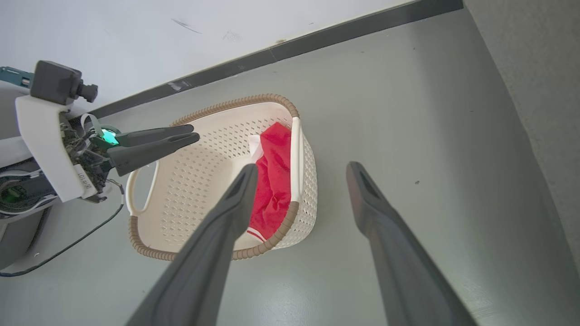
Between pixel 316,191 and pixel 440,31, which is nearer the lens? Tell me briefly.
Closer: pixel 316,191
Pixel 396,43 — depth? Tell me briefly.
Depth: 45.9 centimetres.
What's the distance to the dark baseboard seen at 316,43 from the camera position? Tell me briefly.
I'd say 53.0 centimetres.
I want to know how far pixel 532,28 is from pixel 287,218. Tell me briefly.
My estimate is 28.5 centimetres.
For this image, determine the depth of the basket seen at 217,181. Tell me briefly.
Maybe 49.6 centimetres.
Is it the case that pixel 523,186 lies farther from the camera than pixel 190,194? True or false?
False
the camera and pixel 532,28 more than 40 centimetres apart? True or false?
False
